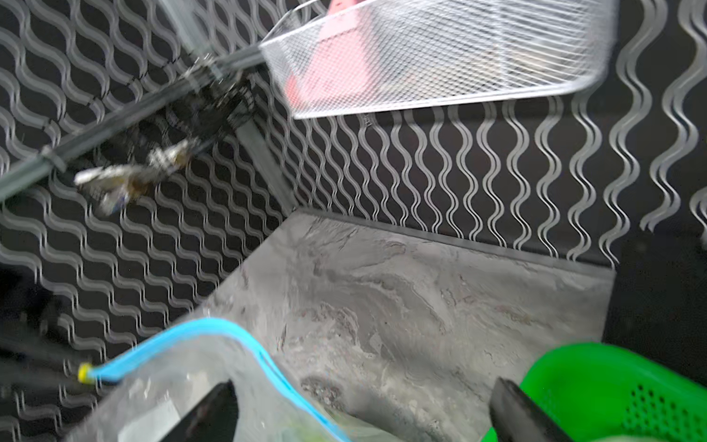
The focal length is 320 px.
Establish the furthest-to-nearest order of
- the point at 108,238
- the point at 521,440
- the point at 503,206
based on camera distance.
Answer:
the point at 108,238 → the point at 503,206 → the point at 521,440

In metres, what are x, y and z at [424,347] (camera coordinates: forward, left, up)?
(0.470, -0.108, -0.177)

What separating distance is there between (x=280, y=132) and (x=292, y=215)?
0.755 ft

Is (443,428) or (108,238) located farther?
(108,238)

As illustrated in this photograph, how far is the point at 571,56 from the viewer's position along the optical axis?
26.1 cm

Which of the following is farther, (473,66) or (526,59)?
(473,66)

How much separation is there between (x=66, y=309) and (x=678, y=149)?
1.031 meters

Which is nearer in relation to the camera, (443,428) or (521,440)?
(521,440)

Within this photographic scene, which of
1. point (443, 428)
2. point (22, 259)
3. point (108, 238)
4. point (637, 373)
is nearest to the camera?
point (637, 373)

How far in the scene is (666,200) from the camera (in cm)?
39.7

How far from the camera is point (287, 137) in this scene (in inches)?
31.33

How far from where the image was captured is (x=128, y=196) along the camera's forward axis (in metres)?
0.596

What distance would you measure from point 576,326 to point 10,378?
56.5 centimetres

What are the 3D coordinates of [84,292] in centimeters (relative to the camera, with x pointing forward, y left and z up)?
(66.5, 54.2, -13.5)

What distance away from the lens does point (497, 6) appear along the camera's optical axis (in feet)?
0.887

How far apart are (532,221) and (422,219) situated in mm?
217

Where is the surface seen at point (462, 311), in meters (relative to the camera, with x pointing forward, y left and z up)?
(0.487, -0.172, -0.132)

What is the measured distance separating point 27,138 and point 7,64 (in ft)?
0.372

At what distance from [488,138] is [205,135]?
0.589m

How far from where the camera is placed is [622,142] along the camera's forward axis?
395 millimetres

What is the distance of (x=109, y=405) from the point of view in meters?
0.675

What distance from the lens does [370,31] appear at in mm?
354

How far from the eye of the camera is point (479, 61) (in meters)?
0.306
